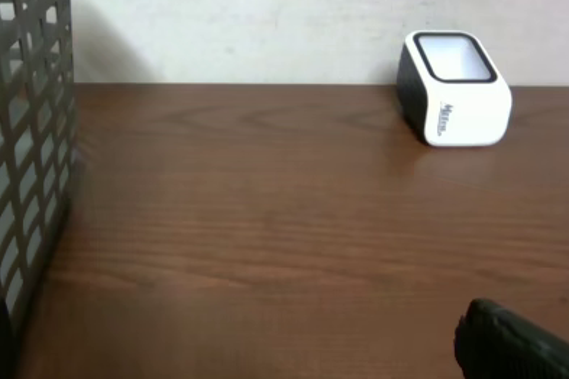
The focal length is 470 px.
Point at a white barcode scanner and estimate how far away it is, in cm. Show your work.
Pixel: (455, 88)
Edge pixels: (395, 88), (510, 88)
Apparent span = 510 - 395 = 115 px
Actual span ≈ 11.9 cm
Distance from the camera = focal length × actual span / apparent span = 470 × 11.9 / 115 = 48.6 cm
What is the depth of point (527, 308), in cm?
31.2
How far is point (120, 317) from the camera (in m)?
0.301
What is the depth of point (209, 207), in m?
0.394
